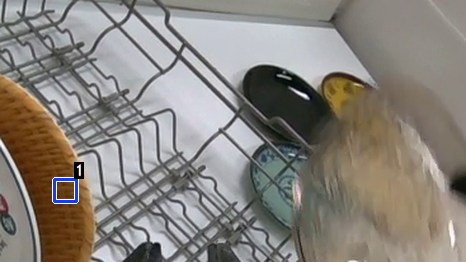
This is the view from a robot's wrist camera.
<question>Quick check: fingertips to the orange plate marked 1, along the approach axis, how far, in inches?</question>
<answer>4.7</answer>
